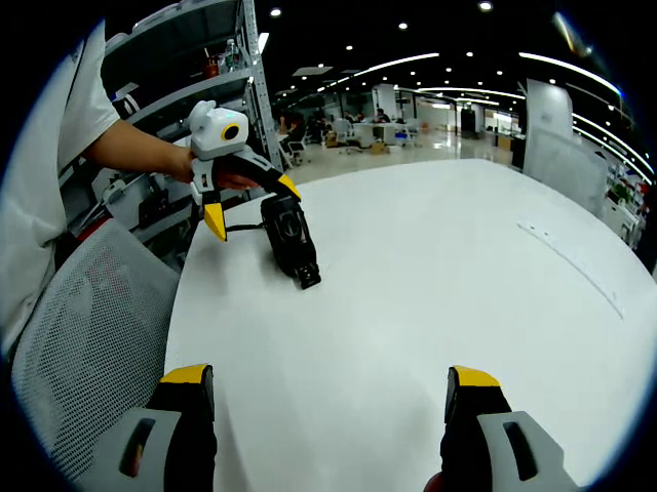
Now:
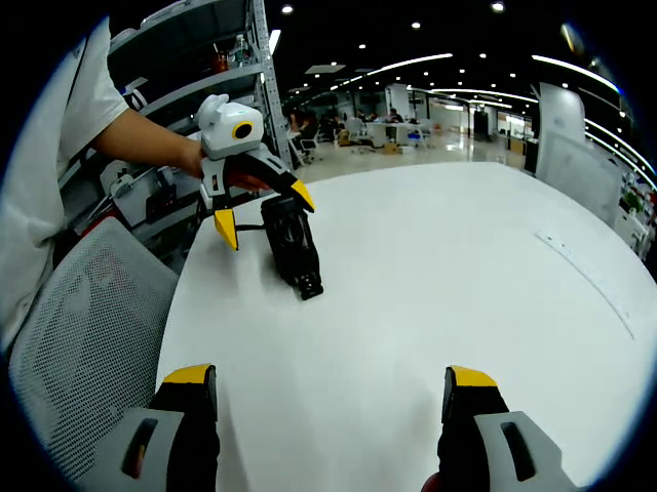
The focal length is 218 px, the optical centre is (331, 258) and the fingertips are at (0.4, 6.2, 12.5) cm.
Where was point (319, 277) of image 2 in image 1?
[316, 267]
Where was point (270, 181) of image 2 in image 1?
[258, 180]
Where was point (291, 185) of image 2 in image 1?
[278, 179]
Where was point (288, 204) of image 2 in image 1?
[287, 202]
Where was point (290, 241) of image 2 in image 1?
[289, 235]
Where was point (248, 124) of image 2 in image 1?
[236, 126]
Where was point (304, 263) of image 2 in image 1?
[302, 256]
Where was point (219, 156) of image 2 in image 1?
[208, 156]
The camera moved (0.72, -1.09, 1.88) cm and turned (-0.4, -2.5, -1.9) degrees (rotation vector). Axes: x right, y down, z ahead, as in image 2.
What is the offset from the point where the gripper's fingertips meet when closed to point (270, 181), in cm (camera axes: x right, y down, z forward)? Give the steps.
In image 1: (258, 180)
Lens distortion: small
Corrected for the turn = (258, 180) rotated by (0.4, 2.5, 1.9) degrees = (271, 177)
Shift in y = 177 - 181 = -4 px, too small to triangulate
Depth ≈ 26.9 cm
Right of the camera ≈ -8.1 cm
Down from the camera ≈ -10.2 cm
Offset = (right, down, depth) - fingertips = (-8.1, -10.2, 26.9) - (0.4, 6.2, 12.5) = (-8.5, -16.4, 14.4) cm
Between the fingers? no
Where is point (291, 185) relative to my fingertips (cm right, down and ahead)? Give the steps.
In image 1: (278, 179)
Lens distortion: small
Corrected for the turn = (278, 179) rotated by (0.4, 2.5, 1.9) degrees = (290, 176)
Shift in y = 176 - 185 = -9 px, too small to triangulate
Depth ≈ 26.8 cm
Right of the camera ≈ -5.3 cm
Down from the camera ≈ -9.6 cm
Offset = (right, down, depth) - fingertips = (-5.3, -9.6, 26.8) - (0.4, 6.2, 12.5) = (-5.7, -15.8, 14.3) cm
Between the fingers? no
